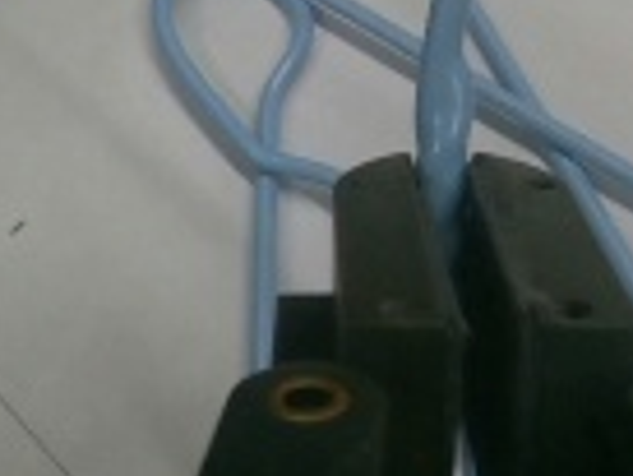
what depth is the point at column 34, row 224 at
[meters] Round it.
Estimated at 0.20 meters.

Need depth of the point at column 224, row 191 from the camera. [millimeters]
Estimated at 206 millimeters.

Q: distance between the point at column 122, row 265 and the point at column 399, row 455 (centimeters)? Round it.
Around 14 centimeters.

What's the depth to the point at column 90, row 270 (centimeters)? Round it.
The point at column 90, row 270 sits about 20 centimeters away.

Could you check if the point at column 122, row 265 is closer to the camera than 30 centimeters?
Yes.

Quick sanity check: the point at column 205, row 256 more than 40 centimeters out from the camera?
No.

